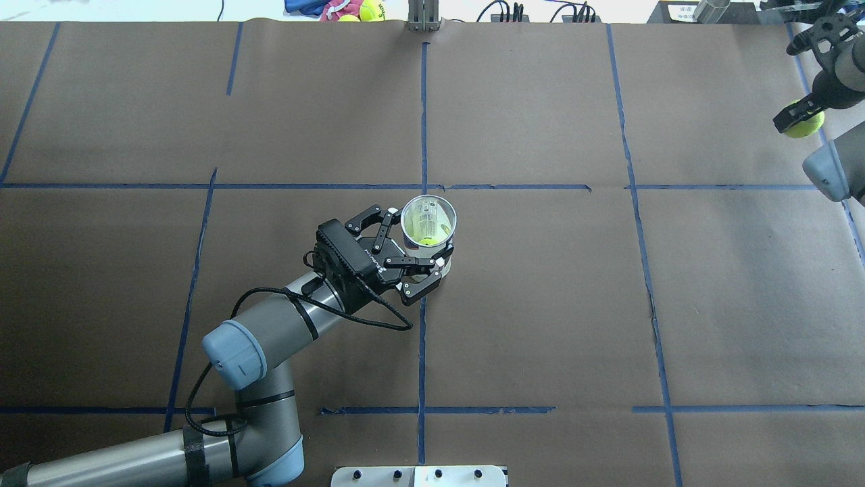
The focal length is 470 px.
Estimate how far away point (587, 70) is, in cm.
99.4
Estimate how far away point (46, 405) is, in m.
0.751
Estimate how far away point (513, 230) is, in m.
0.865
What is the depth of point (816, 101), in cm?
74.6
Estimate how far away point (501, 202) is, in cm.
88.8
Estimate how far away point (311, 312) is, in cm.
55.4
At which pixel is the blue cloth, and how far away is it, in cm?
(309, 9), 117.7 cm
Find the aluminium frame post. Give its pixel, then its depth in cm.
(423, 15), 99.2 cm
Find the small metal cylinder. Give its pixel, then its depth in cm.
(709, 11), 106.4 cm
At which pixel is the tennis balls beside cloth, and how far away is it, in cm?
(369, 10), 111.3 cm
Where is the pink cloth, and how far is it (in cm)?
(335, 9), 115.7 cm
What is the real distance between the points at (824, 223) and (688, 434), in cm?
48.5
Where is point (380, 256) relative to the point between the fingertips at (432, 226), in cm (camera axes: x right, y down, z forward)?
-6.8, 4.1, -5.0
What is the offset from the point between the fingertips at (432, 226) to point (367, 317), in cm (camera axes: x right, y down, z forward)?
-11.2, 15.2, 13.8
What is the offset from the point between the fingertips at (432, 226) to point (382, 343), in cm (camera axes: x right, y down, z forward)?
-8.3, 19.2, 11.5
